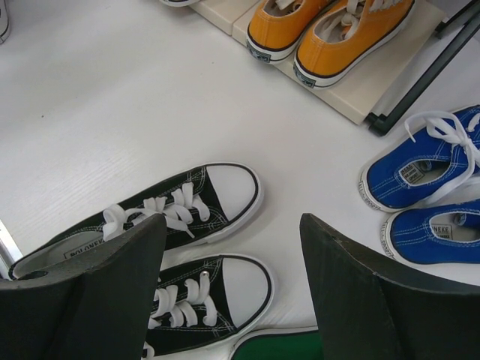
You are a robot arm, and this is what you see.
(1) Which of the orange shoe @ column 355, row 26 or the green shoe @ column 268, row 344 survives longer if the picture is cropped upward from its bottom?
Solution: the orange shoe
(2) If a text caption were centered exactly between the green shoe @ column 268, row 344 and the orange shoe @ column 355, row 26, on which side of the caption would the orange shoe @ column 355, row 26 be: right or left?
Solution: right
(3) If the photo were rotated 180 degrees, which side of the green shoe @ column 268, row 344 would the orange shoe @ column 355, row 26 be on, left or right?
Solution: left
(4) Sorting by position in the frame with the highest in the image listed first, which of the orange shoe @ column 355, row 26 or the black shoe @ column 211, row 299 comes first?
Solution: the orange shoe
